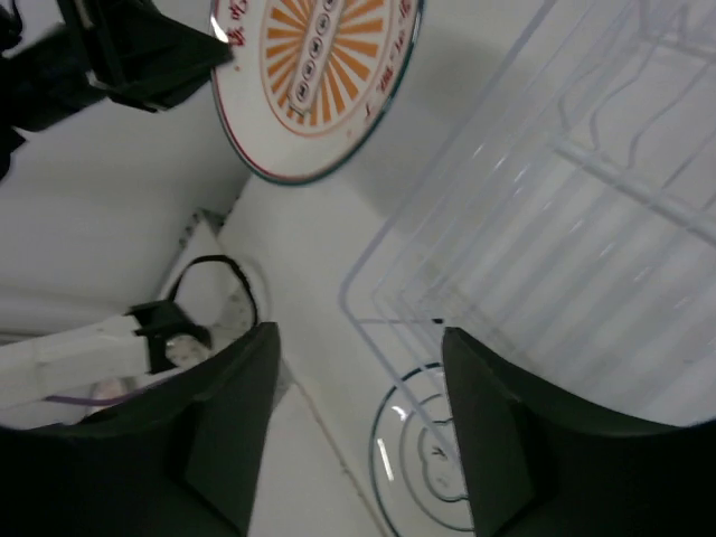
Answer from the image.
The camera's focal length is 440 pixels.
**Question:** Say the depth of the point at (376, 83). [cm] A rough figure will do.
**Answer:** 25cm

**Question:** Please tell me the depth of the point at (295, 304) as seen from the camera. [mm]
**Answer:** 591mm

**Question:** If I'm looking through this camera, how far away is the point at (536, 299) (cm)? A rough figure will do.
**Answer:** 38cm

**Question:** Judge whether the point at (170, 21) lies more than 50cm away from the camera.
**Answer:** No

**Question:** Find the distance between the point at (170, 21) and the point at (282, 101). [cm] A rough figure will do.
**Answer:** 12cm

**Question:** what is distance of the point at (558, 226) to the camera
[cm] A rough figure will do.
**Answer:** 38cm

